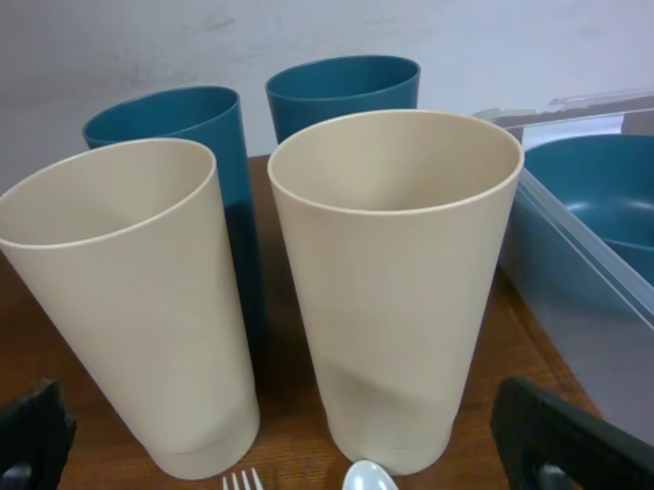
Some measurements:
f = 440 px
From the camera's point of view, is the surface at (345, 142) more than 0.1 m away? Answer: yep
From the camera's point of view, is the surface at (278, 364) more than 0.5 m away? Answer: nope
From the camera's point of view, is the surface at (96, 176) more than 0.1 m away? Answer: yep
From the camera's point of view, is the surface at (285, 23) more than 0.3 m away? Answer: yep
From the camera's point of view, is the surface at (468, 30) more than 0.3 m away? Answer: yep
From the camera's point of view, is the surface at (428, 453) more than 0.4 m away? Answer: nope
